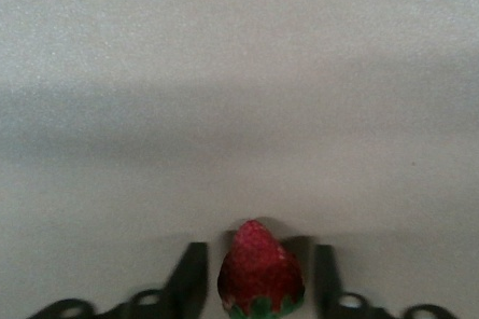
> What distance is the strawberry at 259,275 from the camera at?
14.2cm or so.
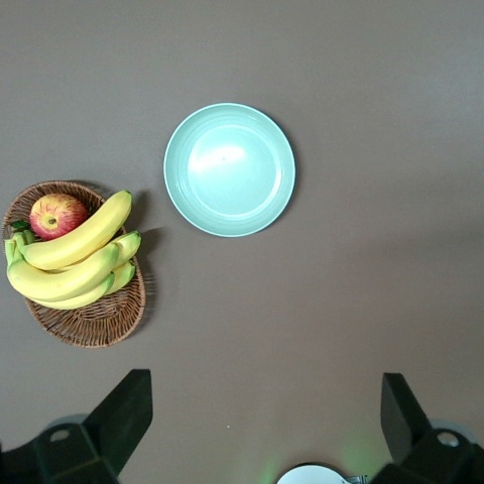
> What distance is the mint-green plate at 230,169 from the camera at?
60.4cm or so.
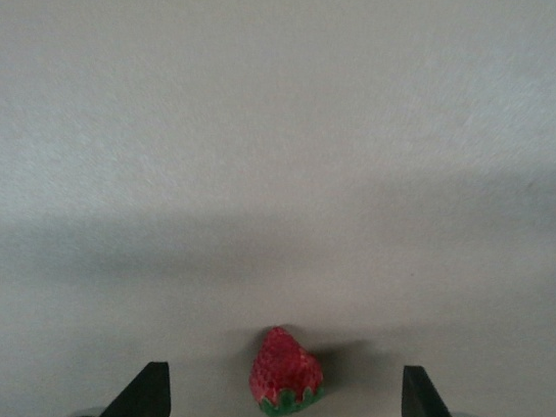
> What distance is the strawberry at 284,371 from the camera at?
15.9cm or so.
